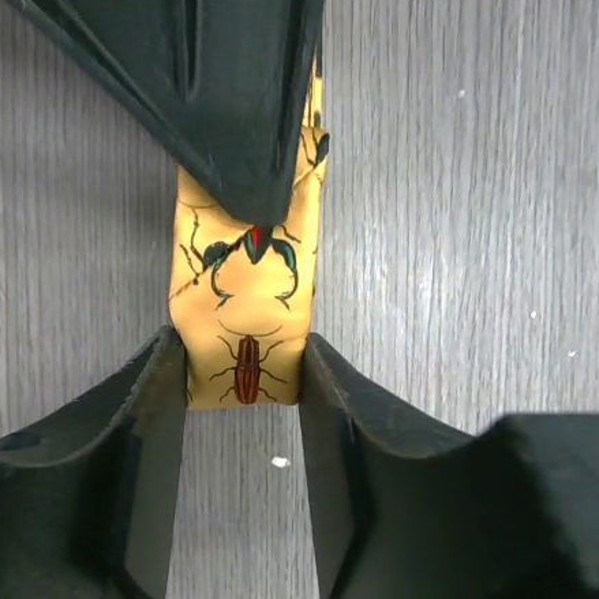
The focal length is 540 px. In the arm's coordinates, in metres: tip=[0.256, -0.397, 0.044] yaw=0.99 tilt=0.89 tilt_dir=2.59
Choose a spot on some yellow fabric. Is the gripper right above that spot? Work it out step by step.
Yellow fabric: pixel (242, 315)
Where the gripper would land: (241, 342)
Error right in the image ≈ 0.000 m
Error up in the image ≈ 0.009 m
Image right, in the arm's axes = (cos(yaw), sin(yaw)) = (cos(0.99), sin(0.99)) = (0.549, 0.836)
Image up, in the arm's axes = (-sin(yaw), cos(yaw)) = (-0.836, 0.549)
Move = error right × image right + error up × image up = 0.000 × (0.549, 0.836) + 0.009 × (-0.836, 0.549) = (-0.008, 0.005) m
Goal = tip + move = (0.256, -0.397) + (-0.008, 0.005) = (0.248, -0.392) m
Length of the move = √((-0.008)² + 0.005²) = 0.009 m
Lined up (within 0.02 m)? 0.009 < 0.02, so yes
